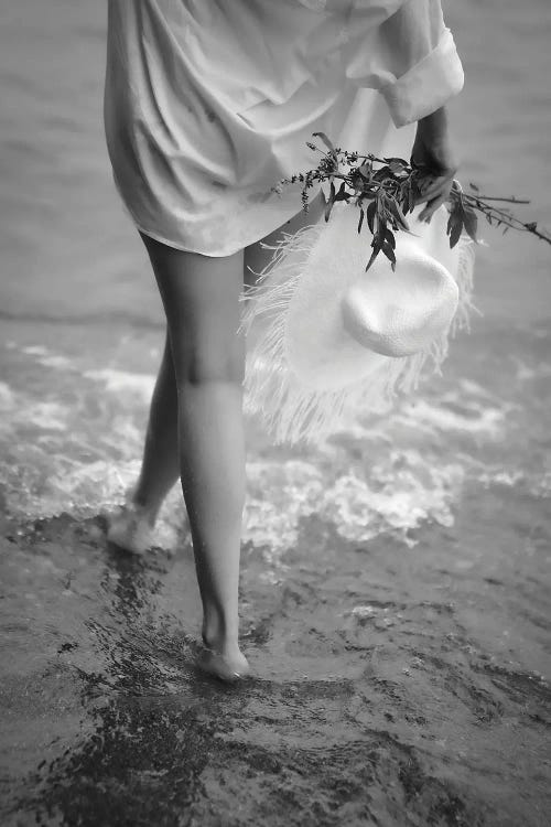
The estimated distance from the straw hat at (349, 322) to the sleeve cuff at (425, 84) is 0.38 m.
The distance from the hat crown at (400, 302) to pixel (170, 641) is 0.65 m.
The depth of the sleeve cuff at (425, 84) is 2.08 m.
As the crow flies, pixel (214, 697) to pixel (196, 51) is 0.96 m.
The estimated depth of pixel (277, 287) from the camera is 2.25 m.
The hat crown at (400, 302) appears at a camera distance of 2.19 m.
